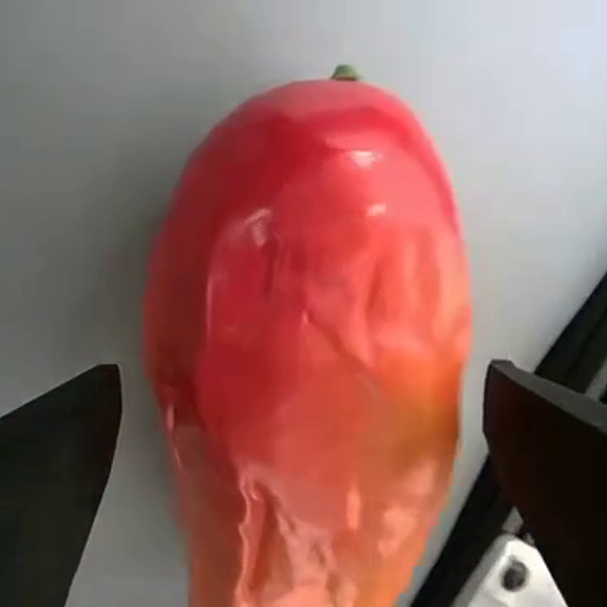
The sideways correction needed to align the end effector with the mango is 3 mm left.
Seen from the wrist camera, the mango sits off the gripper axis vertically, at 24 mm up.
